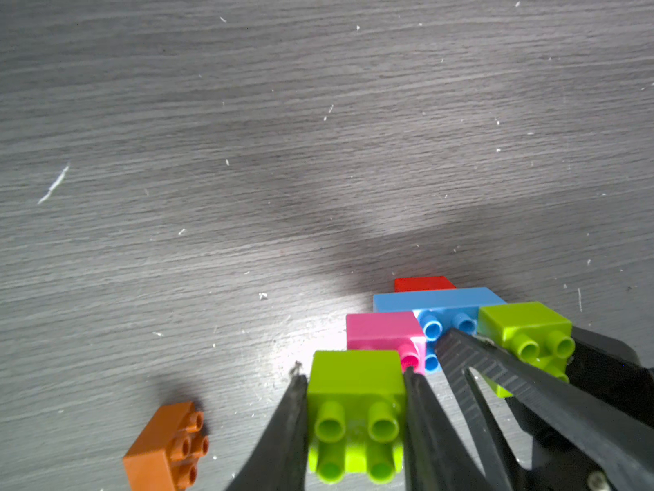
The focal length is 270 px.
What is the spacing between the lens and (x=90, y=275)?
15.6 centimetres

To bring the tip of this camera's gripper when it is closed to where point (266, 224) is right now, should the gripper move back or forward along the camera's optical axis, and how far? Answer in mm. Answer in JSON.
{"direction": "forward", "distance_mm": 58}

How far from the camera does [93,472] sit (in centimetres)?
17.9

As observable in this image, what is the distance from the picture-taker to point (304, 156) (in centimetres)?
14.8

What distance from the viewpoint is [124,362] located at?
0.167 meters

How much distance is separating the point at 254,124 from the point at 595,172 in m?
0.205

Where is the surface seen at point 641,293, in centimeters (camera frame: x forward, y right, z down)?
(17.1, 21.9, 3.2)

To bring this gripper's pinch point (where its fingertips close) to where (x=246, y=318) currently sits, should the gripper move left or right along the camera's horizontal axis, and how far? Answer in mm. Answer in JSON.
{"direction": "left", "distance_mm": 55}

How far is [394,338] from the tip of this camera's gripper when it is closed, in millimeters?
24

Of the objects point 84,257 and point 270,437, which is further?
point 84,257

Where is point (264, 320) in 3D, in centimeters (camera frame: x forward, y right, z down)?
(16.4, -3.5, 4.0)

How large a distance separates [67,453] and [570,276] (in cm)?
32.1

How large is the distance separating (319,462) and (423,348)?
0.171ft

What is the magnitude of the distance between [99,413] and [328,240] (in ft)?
0.524

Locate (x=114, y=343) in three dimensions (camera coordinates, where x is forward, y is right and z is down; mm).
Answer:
(164, -115, 50)

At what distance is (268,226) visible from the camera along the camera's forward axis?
0.506 ft

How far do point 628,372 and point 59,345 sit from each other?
0.281 metres

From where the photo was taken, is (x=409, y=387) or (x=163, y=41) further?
(x=163, y=41)

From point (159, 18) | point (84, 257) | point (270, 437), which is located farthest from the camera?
point (84, 257)

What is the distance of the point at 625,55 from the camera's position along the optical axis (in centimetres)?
14.1

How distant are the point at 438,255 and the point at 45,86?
213 mm

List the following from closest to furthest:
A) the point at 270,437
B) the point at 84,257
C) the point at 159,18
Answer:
1. the point at 270,437
2. the point at 159,18
3. the point at 84,257

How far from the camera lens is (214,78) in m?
0.140

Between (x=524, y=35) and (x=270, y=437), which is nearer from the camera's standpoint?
(x=270, y=437)

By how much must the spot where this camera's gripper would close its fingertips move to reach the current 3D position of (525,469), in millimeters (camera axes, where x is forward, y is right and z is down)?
(10, 71, 38)

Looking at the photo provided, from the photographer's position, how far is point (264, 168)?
0.148 m

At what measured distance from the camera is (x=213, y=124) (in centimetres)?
14.4
